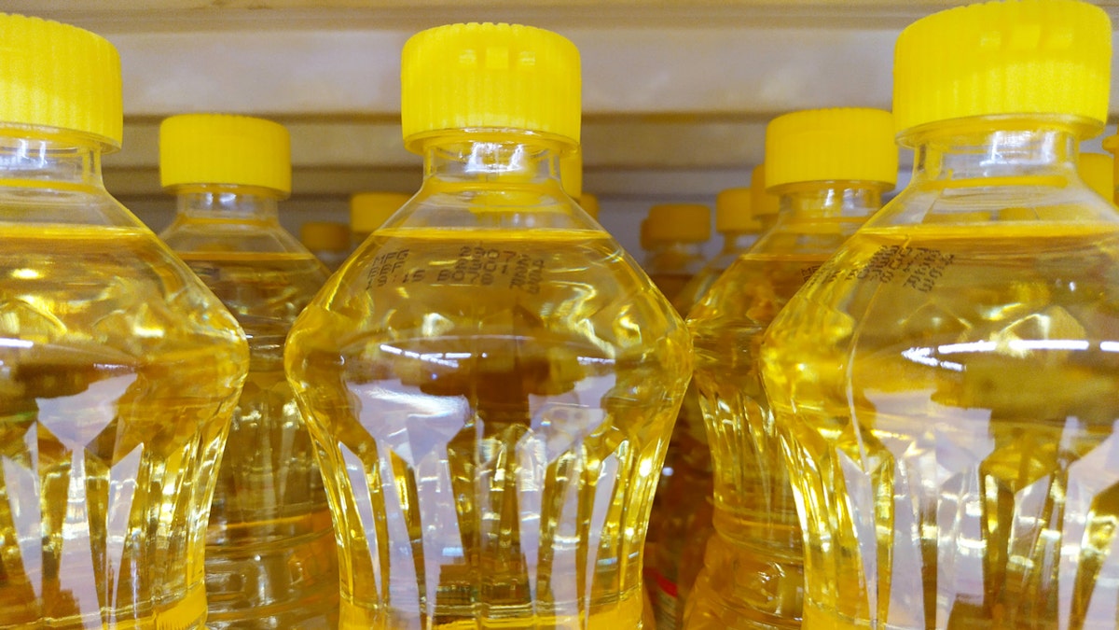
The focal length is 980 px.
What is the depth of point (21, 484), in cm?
18.9
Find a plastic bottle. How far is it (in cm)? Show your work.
Pixel: (491, 364)
Edge pixels: (487, 23), (491, 624)
Span in pixels = √((491 − 487)² + (624 − 23)²) = 601 px
Physical span ≈ 12.3 cm
Depth = focal length × physical span ÷ span in pixels = 980 × 12.3 ÷ 601 = 20.1 cm
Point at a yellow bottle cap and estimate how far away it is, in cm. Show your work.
Pixel: (488, 82)
Edge pixels: (401, 82), (580, 79)
Span in pixels = √((580 − 401)² + (82 − 79)²) = 179 px
Physical span ≈ 3.5 cm
Depth = focal length × physical span ÷ span in pixels = 980 × 3.5 ÷ 179 = 19.2 cm
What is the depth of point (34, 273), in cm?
19.1
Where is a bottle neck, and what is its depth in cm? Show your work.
Pixel: (995, 154)
Edge pixels: (914, 156), (1078, 151)
Span in pixels = √((1078 − 914)² + (156 − 151)²) = 164 px
Physical span ≈ 3.1 cm
Depth = focal length × physical span ÷ span in pixels = 980 × 3.1 ÷ 164 = 18.5 cm
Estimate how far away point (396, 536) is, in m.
0.20
